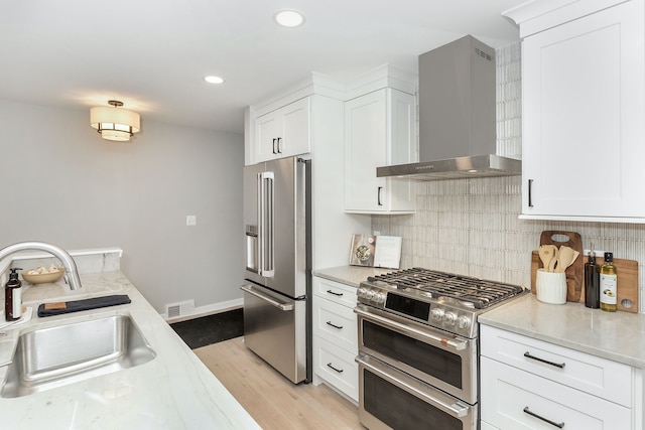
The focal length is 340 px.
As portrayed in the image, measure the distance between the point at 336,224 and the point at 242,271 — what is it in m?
2.36

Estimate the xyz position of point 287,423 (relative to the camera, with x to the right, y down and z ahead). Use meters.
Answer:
(-0.22, 1.32, 2.17)

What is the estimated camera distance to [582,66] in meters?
1.53

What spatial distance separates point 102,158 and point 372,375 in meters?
3.45

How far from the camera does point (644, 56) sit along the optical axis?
1.37 metres

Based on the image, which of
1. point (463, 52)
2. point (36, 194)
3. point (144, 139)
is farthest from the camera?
point (144, 139)

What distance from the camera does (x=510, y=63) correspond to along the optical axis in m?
2.06

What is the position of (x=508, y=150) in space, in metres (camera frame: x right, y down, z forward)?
(1.12, -0.39, 2.07)

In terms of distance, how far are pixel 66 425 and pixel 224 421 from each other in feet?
1.22

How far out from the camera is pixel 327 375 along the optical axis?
250 centimetres

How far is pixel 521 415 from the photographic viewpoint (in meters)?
1.45

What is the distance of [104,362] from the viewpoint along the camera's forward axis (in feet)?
4.89

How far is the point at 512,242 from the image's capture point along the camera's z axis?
2.09 meters

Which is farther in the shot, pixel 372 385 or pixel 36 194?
pixel 36 194

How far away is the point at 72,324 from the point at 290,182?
1.53 meters

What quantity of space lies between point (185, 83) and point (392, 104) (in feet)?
5.30

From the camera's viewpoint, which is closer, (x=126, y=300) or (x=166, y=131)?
(x=126, y=300)

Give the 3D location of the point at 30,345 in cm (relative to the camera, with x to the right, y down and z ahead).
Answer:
(-120, 54, 141)

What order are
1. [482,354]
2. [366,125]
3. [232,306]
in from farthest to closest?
[232,306], [366,125], [482,354]

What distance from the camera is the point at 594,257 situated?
1.72 meters

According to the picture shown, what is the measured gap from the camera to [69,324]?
1.52 metres

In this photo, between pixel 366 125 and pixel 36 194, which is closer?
pixel 366 125

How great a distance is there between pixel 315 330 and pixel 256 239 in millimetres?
899
